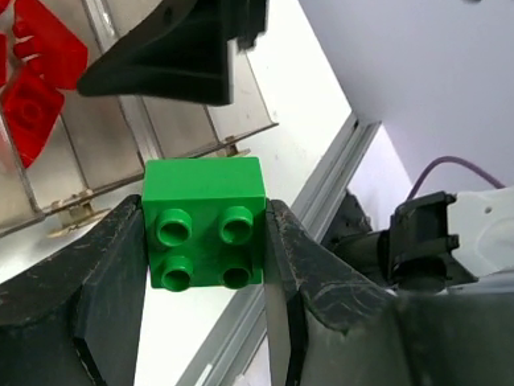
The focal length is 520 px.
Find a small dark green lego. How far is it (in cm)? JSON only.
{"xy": [201, 202], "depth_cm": 13.1}
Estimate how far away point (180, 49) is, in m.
0.240
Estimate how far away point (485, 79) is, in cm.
69.2
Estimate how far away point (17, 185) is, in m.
0.260
